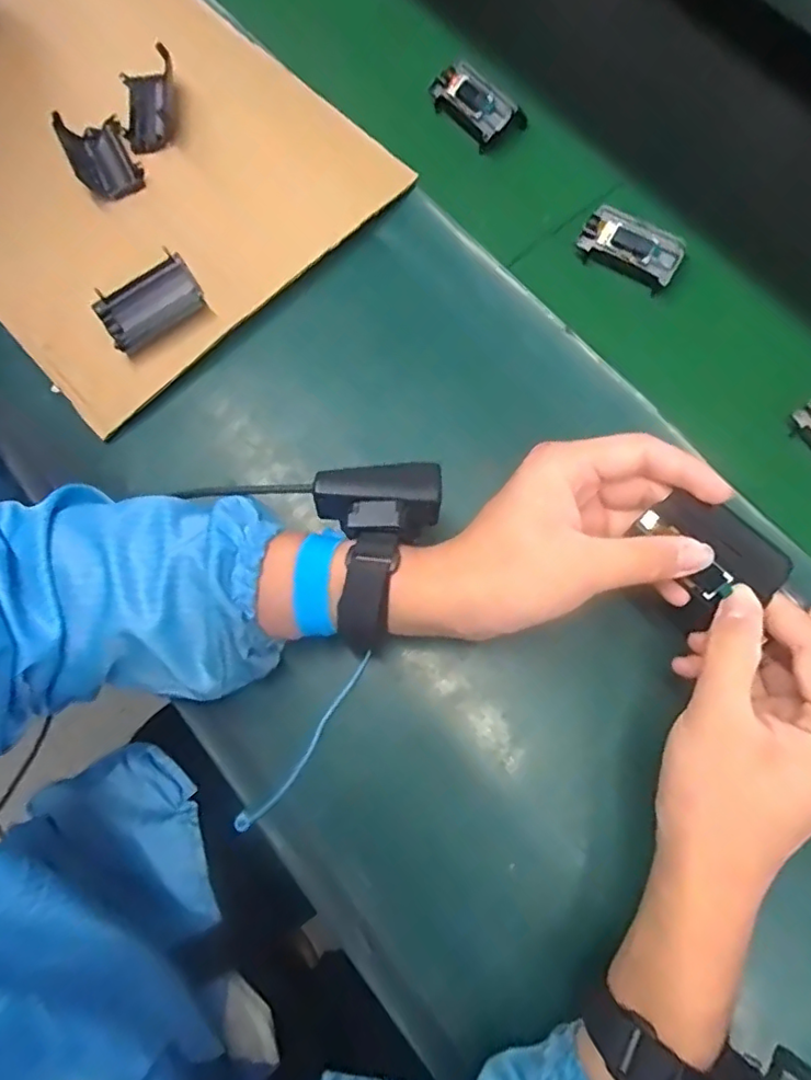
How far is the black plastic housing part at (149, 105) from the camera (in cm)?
49.7
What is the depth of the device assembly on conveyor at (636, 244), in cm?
44.4
